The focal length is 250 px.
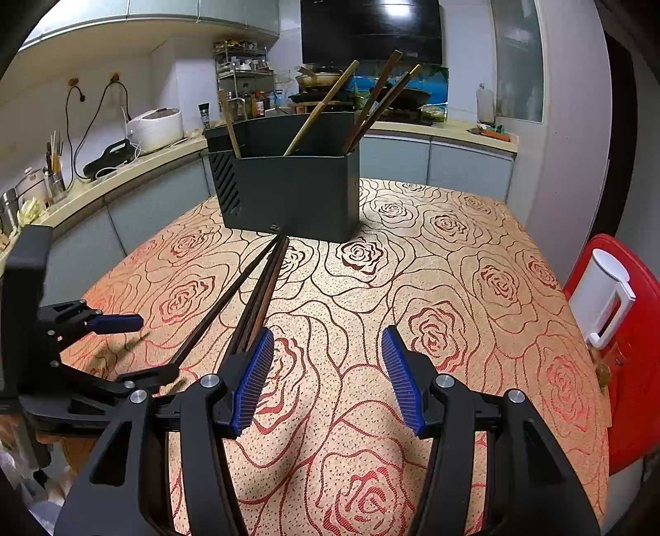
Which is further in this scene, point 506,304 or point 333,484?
point 506,304

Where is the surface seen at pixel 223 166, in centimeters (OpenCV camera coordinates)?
(-14.8, -14.7, 31.8)

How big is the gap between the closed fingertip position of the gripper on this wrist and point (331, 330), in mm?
86

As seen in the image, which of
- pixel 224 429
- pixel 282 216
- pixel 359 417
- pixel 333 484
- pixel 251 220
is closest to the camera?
pixel 224 429

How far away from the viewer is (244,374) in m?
0.08

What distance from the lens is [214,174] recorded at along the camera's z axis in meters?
0.33

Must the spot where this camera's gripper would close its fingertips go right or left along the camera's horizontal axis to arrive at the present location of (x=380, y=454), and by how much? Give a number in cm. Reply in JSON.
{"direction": "right", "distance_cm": 3.2}

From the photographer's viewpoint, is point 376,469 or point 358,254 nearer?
point 376,469

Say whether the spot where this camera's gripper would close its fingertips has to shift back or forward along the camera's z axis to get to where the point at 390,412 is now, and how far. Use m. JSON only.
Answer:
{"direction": "forward", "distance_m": 0.021}

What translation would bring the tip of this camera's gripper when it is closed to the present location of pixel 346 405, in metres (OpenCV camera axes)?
(0.012, 0.056, 0.028)

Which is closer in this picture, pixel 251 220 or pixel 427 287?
pixel 427 287

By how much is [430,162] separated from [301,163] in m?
0.89

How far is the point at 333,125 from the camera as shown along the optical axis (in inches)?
10.86

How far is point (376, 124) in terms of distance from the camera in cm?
93.3

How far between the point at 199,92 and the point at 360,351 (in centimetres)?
153.6

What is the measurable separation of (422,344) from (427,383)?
0.13 metres

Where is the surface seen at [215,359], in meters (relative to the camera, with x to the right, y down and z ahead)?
(-0.094, 0.075, 0.189)

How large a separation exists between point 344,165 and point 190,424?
0.894 feet

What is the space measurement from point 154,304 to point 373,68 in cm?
166.8

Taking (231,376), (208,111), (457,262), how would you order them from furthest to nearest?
(208,111), (457,262), (231,376)

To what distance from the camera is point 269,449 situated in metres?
0.13

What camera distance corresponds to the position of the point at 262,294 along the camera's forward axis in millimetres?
245

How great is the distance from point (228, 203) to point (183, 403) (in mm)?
342

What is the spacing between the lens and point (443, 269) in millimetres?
274

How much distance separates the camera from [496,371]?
163 millimetres

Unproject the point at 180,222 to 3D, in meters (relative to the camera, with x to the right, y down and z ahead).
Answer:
(-0.281, -0.091, 0.422)

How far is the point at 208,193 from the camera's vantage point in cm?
91.0
